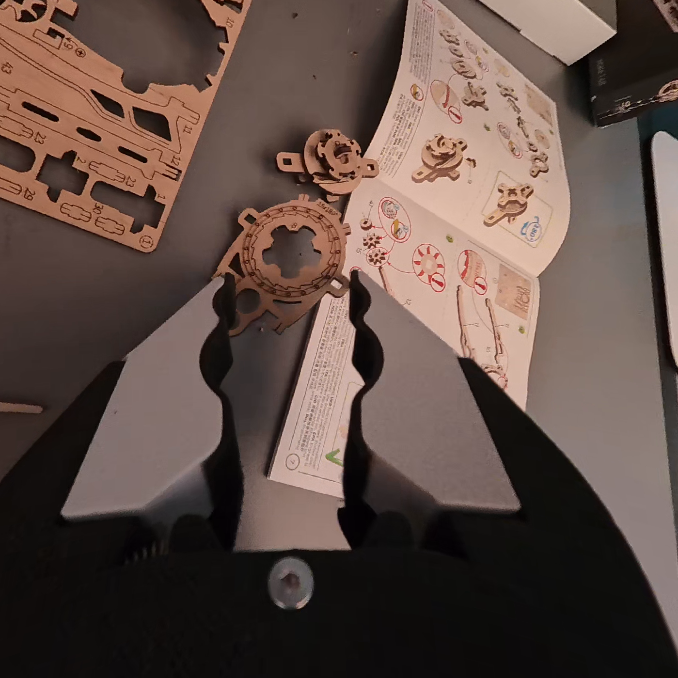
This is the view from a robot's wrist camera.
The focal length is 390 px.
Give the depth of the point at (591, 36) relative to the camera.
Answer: Around 289 mm.
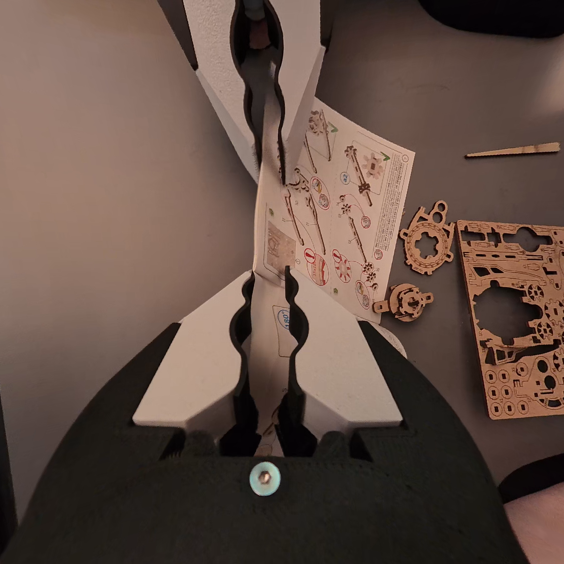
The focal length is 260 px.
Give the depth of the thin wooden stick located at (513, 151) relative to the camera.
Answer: Around 260 mm.
